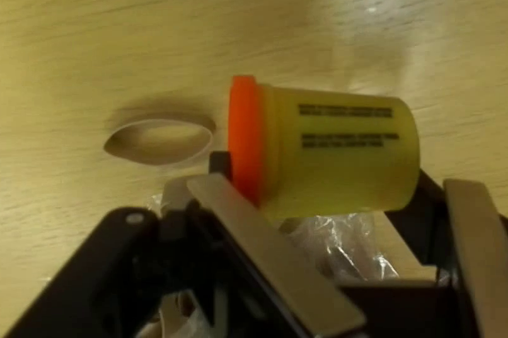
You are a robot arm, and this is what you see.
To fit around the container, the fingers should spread 3.8 cm.
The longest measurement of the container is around 5.9 cm.
